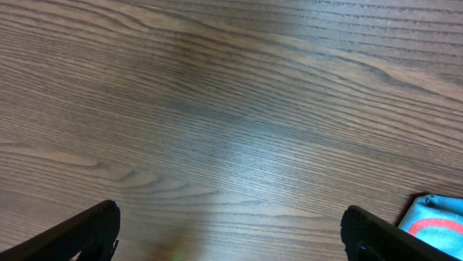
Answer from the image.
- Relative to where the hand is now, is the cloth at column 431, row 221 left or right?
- Right.
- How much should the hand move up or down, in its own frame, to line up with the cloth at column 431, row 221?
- Down by 109 mm.
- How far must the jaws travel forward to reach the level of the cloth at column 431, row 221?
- 97 mm.
